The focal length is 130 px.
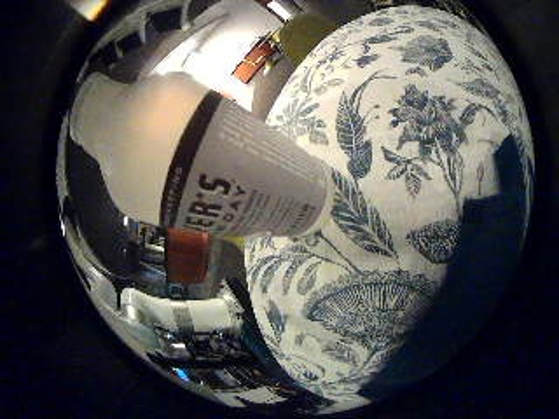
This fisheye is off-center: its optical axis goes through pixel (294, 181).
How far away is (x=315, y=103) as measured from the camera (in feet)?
0.574

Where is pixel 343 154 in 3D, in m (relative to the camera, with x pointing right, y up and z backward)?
(0.047, 0.020, -0.125)

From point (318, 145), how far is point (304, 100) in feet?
0.324

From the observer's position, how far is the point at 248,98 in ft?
12.764

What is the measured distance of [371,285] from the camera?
0.234ft

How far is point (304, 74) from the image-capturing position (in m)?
0.226

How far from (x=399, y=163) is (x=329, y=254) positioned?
0.096m

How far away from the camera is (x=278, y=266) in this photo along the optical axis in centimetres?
12.9

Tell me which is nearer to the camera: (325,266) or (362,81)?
(325,266)

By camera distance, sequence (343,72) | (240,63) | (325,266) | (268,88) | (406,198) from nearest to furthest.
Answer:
(406,198) → (325,266) → (343,72) → (268,88) → (240,63)

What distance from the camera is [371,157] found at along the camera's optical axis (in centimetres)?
10.6

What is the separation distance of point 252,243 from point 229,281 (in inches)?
11.20

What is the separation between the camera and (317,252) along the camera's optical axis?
0.109m

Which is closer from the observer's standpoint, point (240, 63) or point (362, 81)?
point (362, 81)

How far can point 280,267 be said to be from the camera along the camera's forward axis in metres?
0.127

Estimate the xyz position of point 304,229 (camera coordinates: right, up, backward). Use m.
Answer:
(0.007, -0.042, -0.097)

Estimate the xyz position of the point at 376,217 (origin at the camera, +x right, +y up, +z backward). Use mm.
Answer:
(62, -33, -89)

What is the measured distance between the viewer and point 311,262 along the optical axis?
10.9 centimetres

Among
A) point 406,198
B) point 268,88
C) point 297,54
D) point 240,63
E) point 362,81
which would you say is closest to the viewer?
point 406,198

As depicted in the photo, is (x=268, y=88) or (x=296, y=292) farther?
(x=268, y=88)

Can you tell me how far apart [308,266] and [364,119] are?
15.6 centimetres

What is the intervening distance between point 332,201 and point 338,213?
0.039ft

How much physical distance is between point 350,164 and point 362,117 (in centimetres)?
5.4
